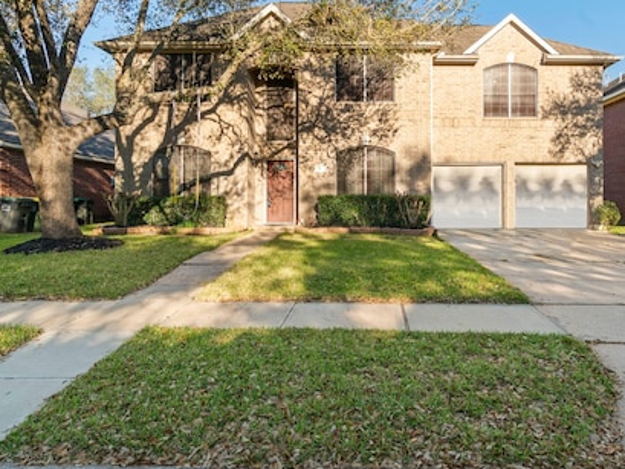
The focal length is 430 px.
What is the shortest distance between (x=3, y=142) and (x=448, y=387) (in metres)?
18.8

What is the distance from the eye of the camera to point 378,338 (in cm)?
431

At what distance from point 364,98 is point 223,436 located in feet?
44.0

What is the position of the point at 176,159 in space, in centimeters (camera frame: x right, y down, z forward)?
(-458, -264, 1531)

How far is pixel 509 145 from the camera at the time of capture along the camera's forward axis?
582 inches

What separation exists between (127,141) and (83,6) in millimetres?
6119

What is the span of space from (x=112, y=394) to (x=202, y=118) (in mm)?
12730

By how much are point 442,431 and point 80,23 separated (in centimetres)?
1120

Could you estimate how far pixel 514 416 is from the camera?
2826mm

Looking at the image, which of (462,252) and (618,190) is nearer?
(462,252)

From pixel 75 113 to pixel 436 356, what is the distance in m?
26.5

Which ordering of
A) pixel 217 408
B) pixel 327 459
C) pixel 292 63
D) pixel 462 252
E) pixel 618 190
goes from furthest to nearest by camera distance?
pixel 618 190, pixel 292 63, pixel 462 252, pixel 217 408, pixel 327 459

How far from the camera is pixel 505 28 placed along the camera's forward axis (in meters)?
14.4

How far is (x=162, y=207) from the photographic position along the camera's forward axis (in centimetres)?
1463

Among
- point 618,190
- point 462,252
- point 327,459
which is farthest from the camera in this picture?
point 618,190

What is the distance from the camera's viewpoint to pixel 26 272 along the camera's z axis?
7.83m

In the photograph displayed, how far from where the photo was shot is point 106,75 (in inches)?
1525

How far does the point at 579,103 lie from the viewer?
1435 centimetres

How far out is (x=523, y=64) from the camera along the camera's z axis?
14.5 meters

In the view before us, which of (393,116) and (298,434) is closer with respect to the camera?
(298,434)

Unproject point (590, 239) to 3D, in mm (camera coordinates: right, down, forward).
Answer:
(8427, 149, 11941)

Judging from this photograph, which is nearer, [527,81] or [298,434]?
[298,434]

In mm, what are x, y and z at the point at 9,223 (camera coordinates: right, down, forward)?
(-9355, -420, 14825)
